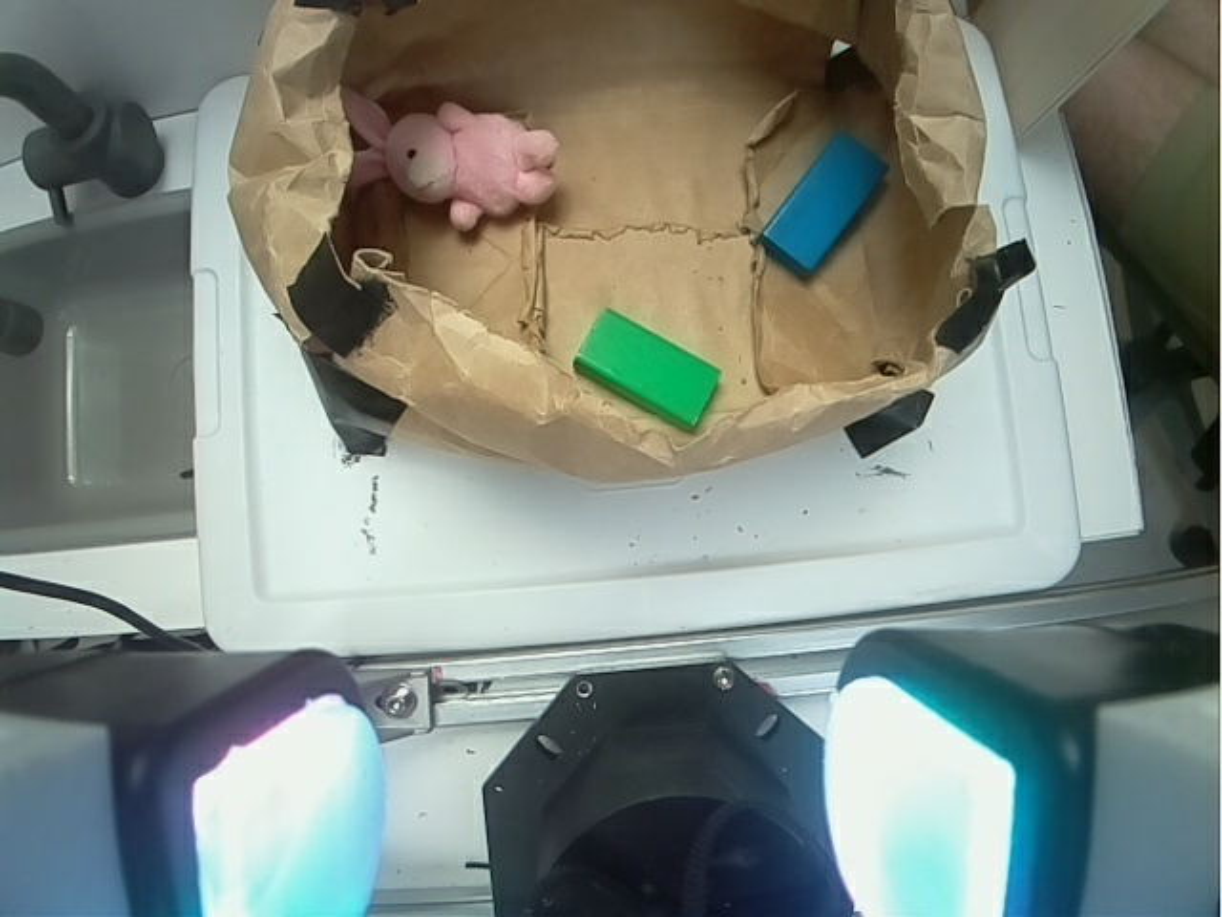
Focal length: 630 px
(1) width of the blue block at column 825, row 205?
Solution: Roughly 2.9 cm
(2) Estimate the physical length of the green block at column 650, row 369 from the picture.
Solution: Roughly 6.2 cm
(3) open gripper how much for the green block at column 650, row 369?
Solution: Roughly 3.3 cm
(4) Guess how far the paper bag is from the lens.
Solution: Roughly 18.9 cm
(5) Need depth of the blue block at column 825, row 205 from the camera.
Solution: Roughly 28.0 cm
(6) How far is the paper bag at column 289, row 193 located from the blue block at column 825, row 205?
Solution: Roughly 22.4 cm
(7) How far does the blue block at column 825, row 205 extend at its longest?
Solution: Roughly 6.6 cm
